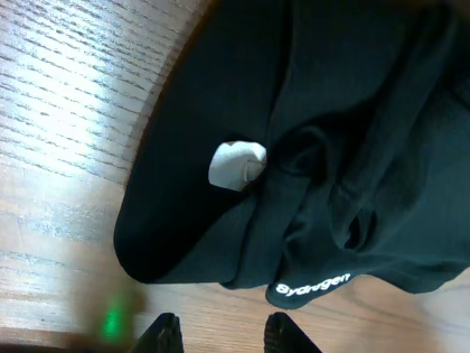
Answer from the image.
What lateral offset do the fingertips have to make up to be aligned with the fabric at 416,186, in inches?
Maybe 4 inches to the right.
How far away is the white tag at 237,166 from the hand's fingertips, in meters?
The fingertips are 0.09 meters from the white tag at 237,166.
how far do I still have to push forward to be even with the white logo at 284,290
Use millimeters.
Looks like 98 millimeters.
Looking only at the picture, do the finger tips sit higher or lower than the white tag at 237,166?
The finger tips are lower in the picture.
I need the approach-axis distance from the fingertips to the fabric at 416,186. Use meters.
I'd say 0.09 meters.
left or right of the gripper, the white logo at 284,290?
Right, as far as I can tell.
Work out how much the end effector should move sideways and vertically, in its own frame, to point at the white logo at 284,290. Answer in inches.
The alignment correction needed for the white logo at 284,290 in the gripper's own frame is 1 inch to the right and 3 inches down.
